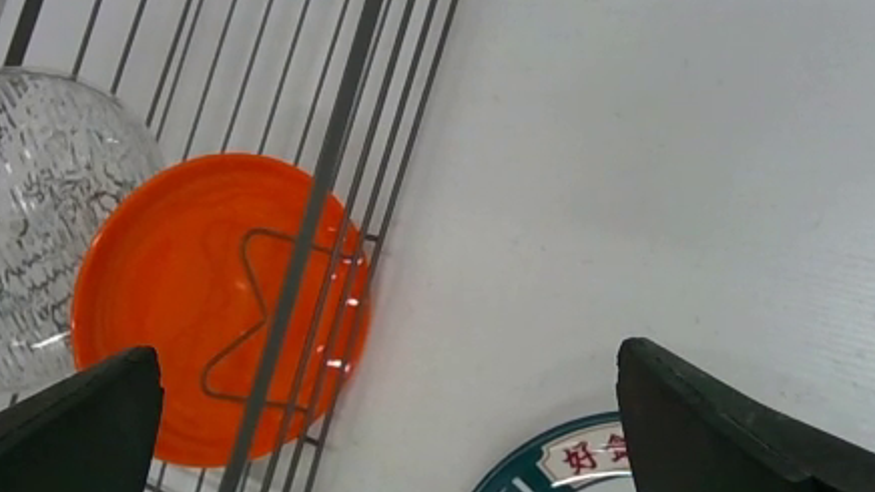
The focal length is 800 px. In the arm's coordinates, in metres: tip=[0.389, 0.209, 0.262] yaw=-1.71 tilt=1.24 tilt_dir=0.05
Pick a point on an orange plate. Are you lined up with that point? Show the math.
Orange plate: pixel (181, 272)
Where the gripper would land if lowered straight down: (667, 446)
Offset right in the image: about -0.181 m
Offset up in the image: about 0.078 m
Image right, in the arm's axes = (cos(yaw), sin(yaw)) = (cos(-1.71), sin(-1.71)) = (-0.139, -0.990)
Image up, in the arm's axes = (-sin(yaw), cos(yaw)) = (0.990, -0.139)
Move = offset right * image right + offset up * image up = -0.181 * (-0.139, -0.990) + 0.078 * (0.990, -0.139) = (0.102, 0.168) m
Goal = tip + move = (0.389, 0.209) + (0.102, 0.168) = (0.491, 0.377) m
Length of the move = sqrt(0.102^2 + 0.168^2) = 0.197 m
Lined up (within 0.02 m)? 0.197 >= 0.02, so no
